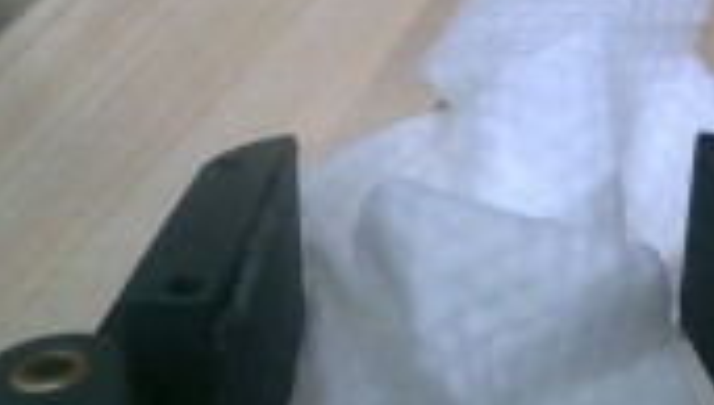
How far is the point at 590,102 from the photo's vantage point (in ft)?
0.32

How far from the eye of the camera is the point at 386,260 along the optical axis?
0.281ft

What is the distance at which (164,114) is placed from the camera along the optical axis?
0.14 metres

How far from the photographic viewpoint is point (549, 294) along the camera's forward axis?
0.08 meters

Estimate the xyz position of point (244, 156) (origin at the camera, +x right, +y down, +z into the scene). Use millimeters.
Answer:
(-12, -5, 95)

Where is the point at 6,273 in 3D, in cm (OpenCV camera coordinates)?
(-5.0, 1.0, 13.4)

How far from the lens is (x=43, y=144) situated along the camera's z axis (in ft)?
0.47

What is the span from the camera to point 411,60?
150mm

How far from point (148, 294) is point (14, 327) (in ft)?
0.23

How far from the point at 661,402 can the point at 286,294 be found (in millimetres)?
37

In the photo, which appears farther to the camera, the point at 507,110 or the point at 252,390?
the point at 507,110

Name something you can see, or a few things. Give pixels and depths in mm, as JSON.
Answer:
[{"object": "crumpled white wipe", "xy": [528, 277], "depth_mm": 83}]

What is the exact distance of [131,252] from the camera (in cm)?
13.5

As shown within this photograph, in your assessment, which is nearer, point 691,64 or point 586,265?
point 586,265

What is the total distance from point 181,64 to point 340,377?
77mm

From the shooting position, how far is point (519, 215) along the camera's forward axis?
0.09 meters

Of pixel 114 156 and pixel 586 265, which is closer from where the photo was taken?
pixel 586 265
